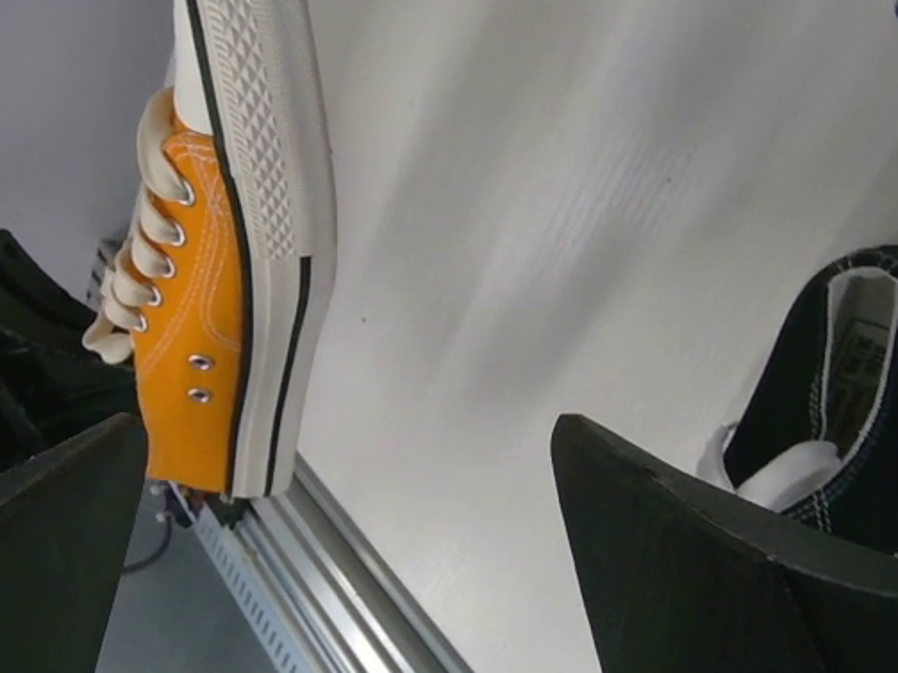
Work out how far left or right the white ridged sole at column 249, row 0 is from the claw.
left: 25mm
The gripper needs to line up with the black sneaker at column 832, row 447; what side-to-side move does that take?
right: 155mm
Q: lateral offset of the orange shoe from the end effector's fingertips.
left: 40mm
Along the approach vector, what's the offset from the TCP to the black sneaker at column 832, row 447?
roughly 34mm
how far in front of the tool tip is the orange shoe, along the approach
roughly 67mm
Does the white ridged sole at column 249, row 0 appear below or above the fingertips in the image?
above
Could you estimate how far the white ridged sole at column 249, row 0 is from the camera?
roughly 174mm
